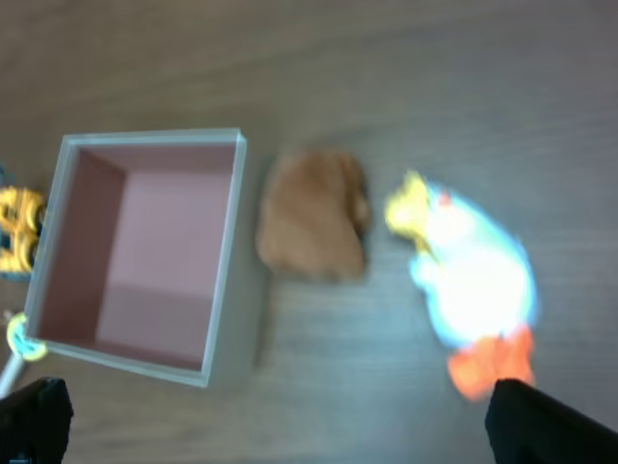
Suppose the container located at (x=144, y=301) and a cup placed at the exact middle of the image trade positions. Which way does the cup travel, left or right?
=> left
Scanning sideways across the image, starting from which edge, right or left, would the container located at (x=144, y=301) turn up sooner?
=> left
